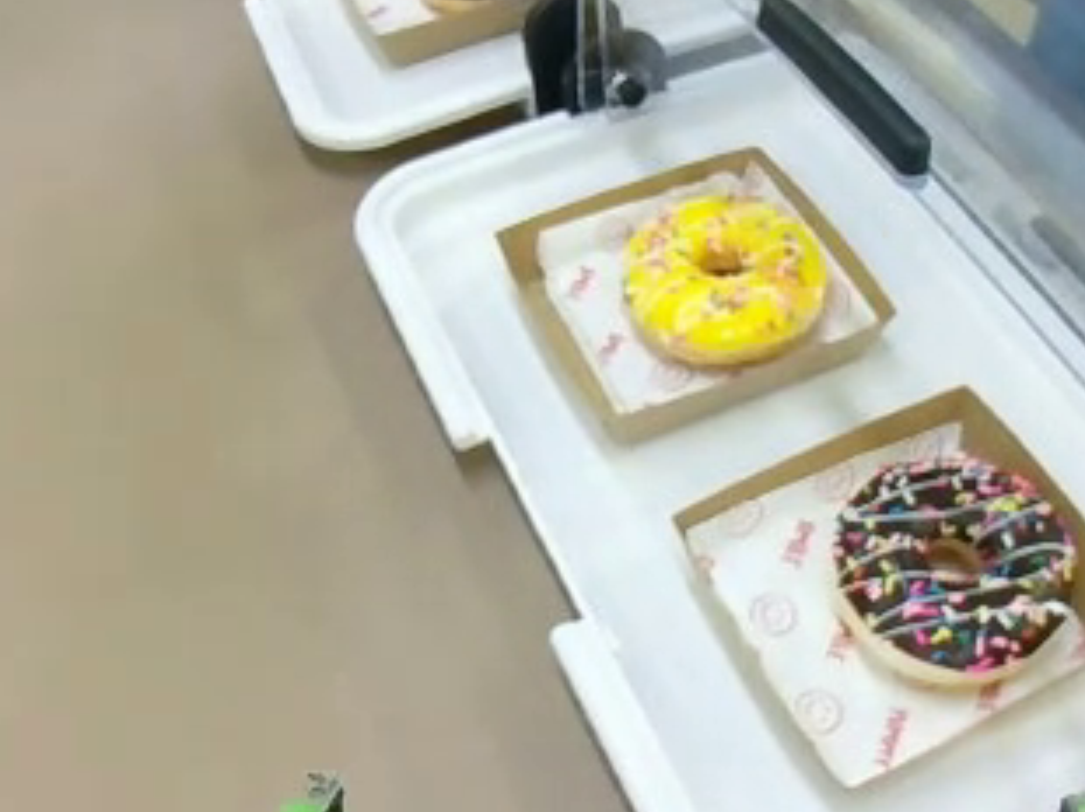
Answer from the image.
1. For the yellow donut seen at x=726, y=274 and the chocolate donut seen at x=953, y=554, which is farther from the camera?
yellow donut
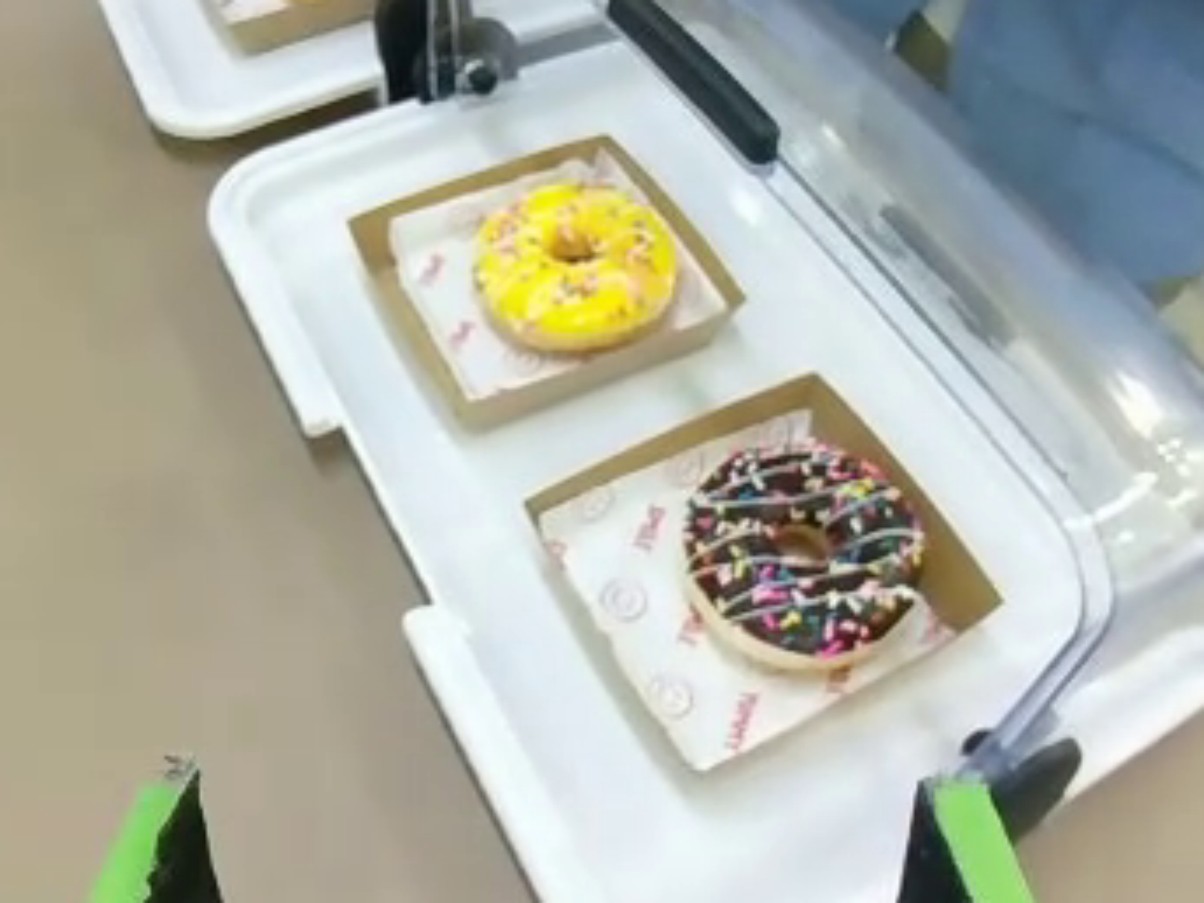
2. For the yellow donut seen at x=575, y=260 and the chocolate donut seen at x=803, y=540, which is farther from the camera?
yellow donut
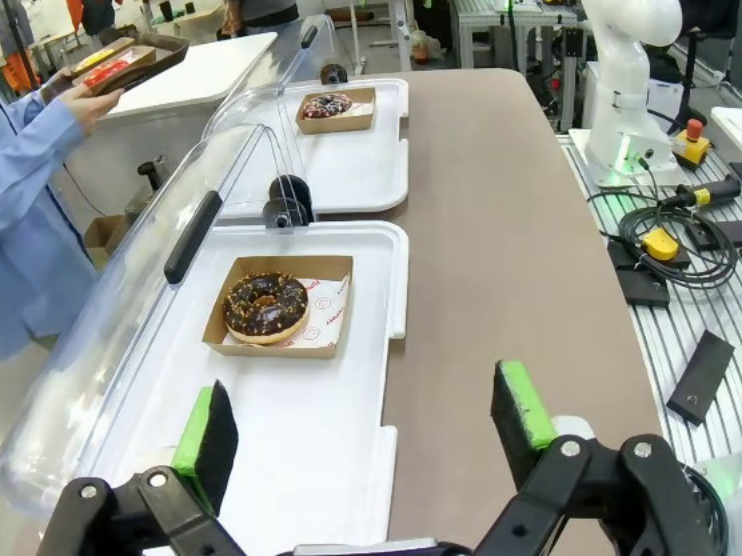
3. For the chocolate donut seen at x=267, y=303 and the white tray seen at x=311, y=482, which is farther from the camera?
chocolate donut
